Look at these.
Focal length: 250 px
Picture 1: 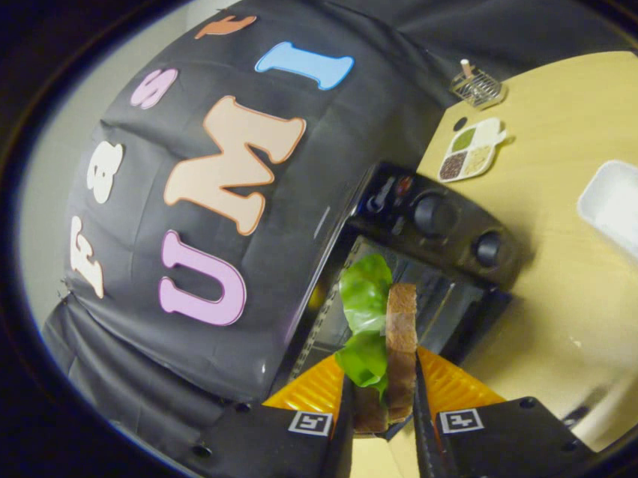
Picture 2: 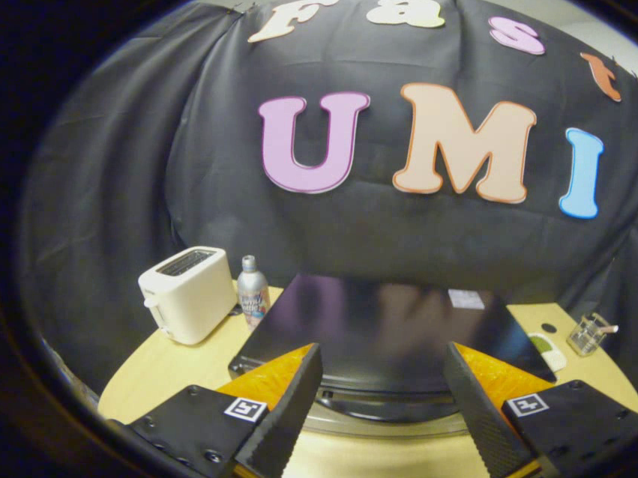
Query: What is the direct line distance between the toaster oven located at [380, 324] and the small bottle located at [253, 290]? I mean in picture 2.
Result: 27.0 cm
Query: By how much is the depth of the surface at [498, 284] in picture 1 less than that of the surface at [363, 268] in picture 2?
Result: 46.4 cm
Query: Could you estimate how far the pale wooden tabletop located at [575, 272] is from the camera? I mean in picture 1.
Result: 12.2 cm
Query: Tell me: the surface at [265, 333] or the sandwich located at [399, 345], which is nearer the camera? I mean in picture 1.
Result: the sandwich located at [399, 345]
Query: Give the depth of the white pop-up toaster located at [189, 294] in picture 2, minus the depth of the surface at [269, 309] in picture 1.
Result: -26.6 cm
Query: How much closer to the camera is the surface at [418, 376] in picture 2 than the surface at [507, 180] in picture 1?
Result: 10.4 cm
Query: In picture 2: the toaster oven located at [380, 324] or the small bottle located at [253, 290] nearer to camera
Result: the toaster oven
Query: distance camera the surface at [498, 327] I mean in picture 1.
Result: 19.3 cm
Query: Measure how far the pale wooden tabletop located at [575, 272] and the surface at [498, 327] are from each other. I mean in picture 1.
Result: 11.0 cm
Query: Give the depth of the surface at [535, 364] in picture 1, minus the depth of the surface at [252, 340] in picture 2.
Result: -10.2 cm
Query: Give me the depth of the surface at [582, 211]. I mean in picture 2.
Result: 39.1 cm
